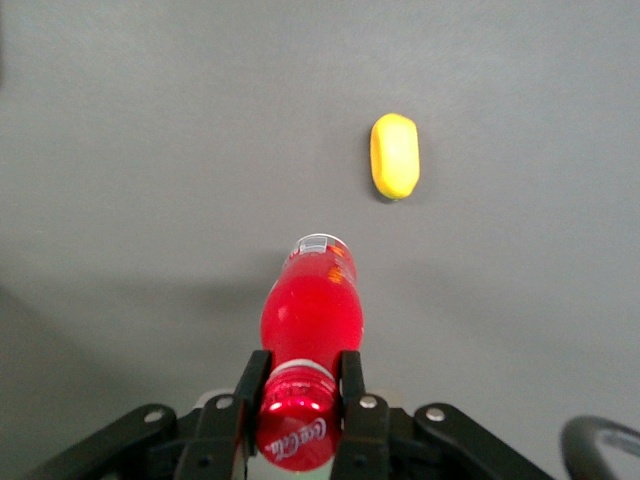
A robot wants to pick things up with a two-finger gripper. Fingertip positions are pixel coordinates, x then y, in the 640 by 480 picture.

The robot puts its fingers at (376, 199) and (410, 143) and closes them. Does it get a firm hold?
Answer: No

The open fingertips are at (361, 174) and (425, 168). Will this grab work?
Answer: Yes

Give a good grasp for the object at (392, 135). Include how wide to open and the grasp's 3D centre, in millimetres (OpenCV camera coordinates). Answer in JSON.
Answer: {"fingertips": [[361, 160], [423, 153]], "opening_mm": 65, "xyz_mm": [70, -86, 399]}

